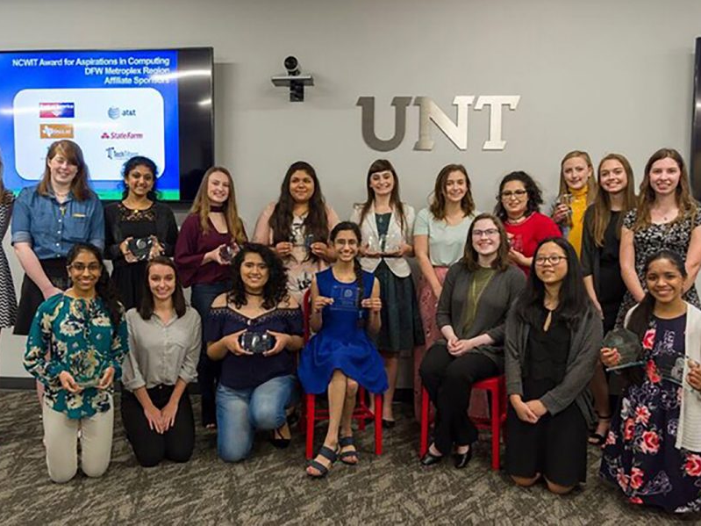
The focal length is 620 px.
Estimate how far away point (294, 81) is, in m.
3.885
